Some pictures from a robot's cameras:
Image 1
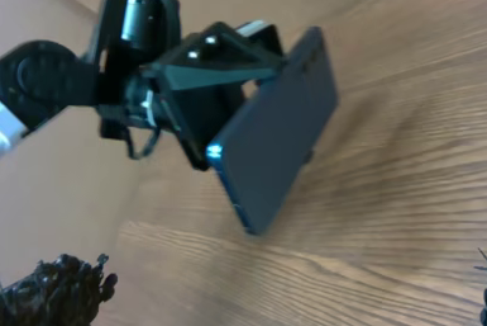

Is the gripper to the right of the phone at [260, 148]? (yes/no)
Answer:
Yes.
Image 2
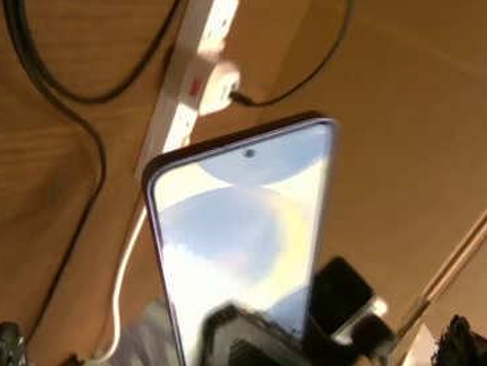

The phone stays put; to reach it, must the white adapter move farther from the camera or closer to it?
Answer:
closer
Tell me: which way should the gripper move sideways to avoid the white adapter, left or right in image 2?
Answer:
right
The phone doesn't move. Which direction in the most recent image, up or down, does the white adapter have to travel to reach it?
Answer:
down
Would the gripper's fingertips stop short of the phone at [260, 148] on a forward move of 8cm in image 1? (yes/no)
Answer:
Yes.
